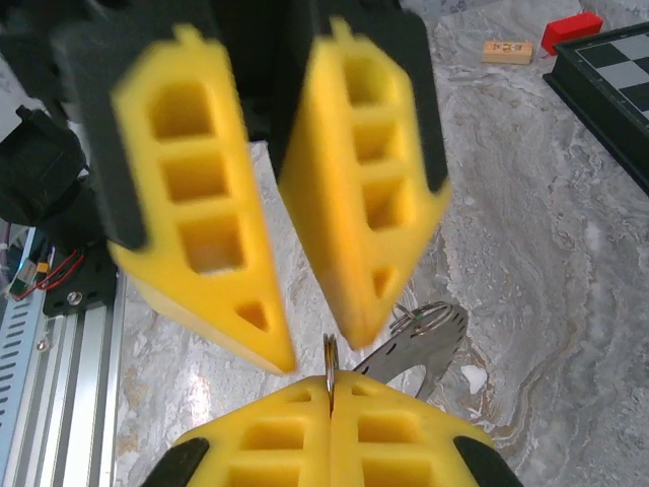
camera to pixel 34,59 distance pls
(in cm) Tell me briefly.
From where the picture was taken, pixel 34,59 is about 8.9 cm away.
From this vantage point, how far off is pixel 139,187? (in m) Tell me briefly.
The z-distance from the camera to pixel 139,187 is 0.066 m.
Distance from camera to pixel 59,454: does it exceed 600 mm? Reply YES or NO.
NO
